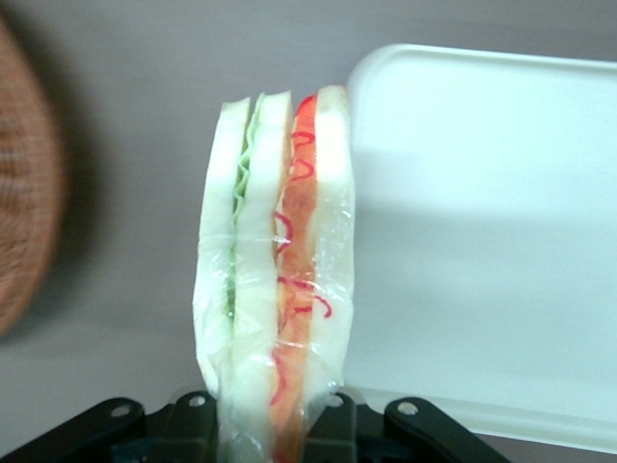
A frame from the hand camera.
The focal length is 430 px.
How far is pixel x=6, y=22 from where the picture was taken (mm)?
297 mm
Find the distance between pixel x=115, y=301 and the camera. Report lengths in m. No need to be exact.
0.34 m
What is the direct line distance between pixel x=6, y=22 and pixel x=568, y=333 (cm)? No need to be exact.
45 cm
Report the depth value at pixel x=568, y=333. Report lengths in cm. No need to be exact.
31 cm
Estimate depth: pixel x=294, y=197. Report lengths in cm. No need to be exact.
14 cm
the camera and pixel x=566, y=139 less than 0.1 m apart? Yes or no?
no
